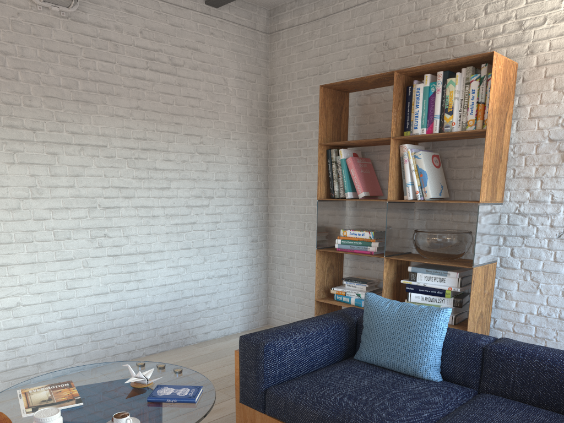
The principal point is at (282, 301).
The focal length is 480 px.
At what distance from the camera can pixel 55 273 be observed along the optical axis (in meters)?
3.48

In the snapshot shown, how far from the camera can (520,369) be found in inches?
91.4

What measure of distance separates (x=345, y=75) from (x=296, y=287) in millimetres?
1938

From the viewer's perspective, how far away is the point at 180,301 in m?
4.28

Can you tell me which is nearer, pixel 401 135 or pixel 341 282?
pixel 401 135

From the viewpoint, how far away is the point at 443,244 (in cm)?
319

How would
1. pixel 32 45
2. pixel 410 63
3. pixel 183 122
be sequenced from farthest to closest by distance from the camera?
pixel 183 122 > pixel 410 63 > pixel 32 45

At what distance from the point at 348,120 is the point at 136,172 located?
1.79 meters

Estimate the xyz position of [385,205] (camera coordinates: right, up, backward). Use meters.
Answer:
(0.84, 0.77, -3.88)

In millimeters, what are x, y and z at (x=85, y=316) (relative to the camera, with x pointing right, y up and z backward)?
(-1512, -118, -3688)

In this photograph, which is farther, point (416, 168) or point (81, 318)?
point (81, 318)

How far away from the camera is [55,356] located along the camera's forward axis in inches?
141

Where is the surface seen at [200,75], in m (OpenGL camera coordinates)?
(-0.69, 1.90, -4.05)

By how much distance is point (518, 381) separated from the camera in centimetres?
233

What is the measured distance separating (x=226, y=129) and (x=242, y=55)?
2.20 feet

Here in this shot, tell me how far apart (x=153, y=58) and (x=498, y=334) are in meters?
3.32

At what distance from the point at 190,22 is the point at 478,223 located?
282 centimetres

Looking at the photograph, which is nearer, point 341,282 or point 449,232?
point 449,232

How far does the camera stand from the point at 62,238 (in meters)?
3.48

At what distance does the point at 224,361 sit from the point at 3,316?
1.66 metres

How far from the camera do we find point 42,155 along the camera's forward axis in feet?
10.8

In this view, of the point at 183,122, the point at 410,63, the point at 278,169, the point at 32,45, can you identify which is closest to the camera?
the point at 32,45

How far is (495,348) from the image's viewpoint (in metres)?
2.41
